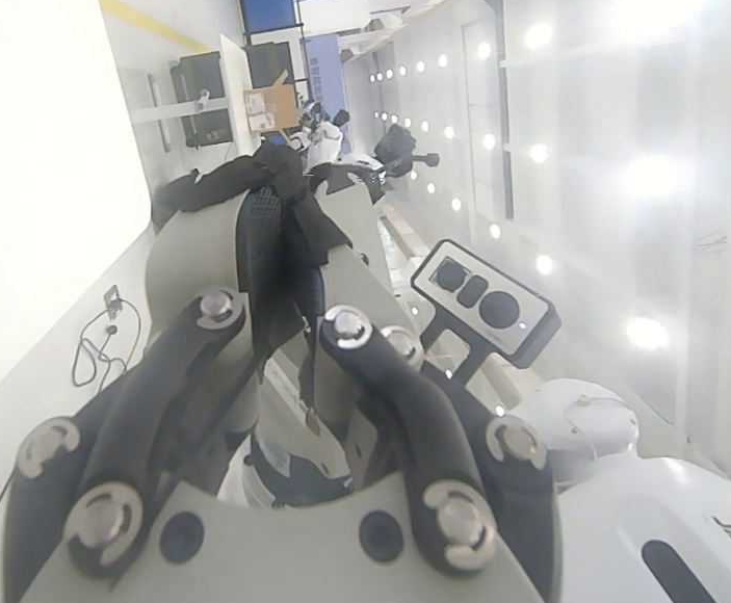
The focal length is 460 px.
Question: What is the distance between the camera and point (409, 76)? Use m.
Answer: 6.701 m

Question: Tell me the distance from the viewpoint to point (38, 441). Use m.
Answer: 0.070 m

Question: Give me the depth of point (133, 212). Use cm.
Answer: 60.2 cm

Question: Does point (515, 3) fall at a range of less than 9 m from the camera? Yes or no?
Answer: Yes

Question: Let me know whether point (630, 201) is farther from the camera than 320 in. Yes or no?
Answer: No

